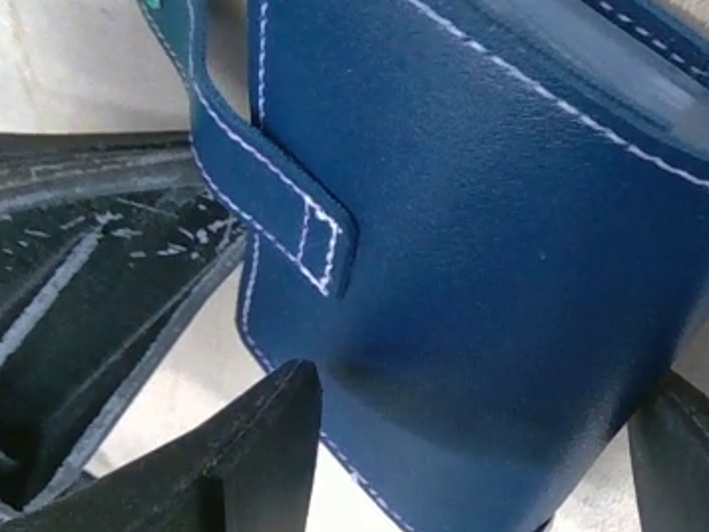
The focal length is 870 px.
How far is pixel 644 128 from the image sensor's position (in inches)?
3.60

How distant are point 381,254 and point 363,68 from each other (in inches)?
1.12

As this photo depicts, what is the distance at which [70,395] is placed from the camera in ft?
0.54

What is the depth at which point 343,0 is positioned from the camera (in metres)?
0.11

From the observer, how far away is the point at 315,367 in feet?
0.49

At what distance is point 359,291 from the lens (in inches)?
5.32

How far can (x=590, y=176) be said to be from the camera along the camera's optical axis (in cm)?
9.7

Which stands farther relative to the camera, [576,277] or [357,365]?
[357,365]

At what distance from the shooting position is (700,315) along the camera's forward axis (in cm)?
10.5

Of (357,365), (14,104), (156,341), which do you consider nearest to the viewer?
(357,365)

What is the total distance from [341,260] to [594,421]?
4.4 centimetres

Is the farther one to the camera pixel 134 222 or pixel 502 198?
pixel 134 222

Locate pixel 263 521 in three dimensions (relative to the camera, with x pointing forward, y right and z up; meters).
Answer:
(0.111, -0.011, -0.032)

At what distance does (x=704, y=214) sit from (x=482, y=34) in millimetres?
32

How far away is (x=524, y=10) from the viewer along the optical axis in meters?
0.10

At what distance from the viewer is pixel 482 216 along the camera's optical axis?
0.361 feet

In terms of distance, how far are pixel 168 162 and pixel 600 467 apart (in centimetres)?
9.9

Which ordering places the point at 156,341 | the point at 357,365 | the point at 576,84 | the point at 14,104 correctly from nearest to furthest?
the point at 576,84
the point at 357,365
the point at 156,341
the point at 14,104

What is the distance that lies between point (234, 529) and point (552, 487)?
6.0cm

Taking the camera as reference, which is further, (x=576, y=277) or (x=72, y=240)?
(x=72, y=240)

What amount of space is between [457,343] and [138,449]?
0.21 meters

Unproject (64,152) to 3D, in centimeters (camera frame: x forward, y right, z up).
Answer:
(15.8, -4.9, 1.9)

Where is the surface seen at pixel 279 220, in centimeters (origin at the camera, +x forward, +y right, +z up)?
(13.6, -1.1, 0.7)
